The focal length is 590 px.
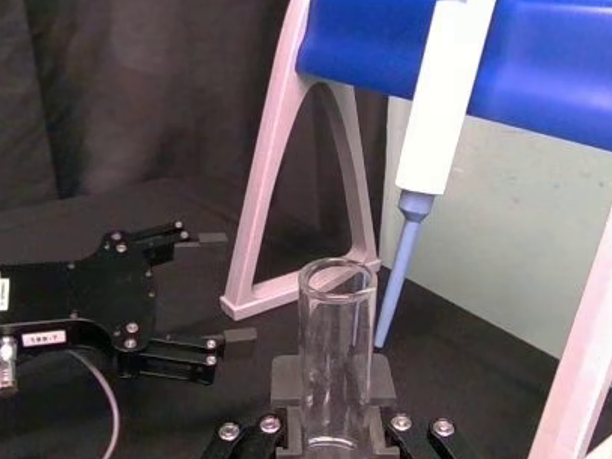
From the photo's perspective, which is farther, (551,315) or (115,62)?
(551,315)

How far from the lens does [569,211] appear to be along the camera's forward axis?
0.747 metres

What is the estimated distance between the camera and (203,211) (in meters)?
0.698

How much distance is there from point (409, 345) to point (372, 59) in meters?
0.234

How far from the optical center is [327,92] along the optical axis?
48.5 cm

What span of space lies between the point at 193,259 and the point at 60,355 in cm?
17.5

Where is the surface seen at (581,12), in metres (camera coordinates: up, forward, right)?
(0.104, 0.280, 0.132)

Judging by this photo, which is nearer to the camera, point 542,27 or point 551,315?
point 542,27

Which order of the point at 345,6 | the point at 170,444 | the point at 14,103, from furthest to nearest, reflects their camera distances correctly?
the point at 14,103
the point at 345,6
the point at 170,444

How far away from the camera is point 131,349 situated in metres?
0.304

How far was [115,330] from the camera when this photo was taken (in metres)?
0.306

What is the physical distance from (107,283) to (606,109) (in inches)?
10.54

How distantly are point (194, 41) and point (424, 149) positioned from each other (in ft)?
1.662

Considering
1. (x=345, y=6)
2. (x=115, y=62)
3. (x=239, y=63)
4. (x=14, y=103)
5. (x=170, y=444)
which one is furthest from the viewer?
(x=239, y=63)

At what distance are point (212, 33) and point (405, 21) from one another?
1.437ft

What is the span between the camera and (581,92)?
0.281m

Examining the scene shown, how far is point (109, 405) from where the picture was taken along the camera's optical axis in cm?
40.5

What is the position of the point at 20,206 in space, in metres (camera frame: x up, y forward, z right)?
(0.027, 0.693, -0.341)

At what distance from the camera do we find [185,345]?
12.74 inches

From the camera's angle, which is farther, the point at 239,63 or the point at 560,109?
the point at 239,63

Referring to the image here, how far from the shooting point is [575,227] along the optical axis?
74.7 cm

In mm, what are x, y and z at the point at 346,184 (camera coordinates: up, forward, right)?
(43, 555, 38)

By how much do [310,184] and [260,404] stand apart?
0.565m
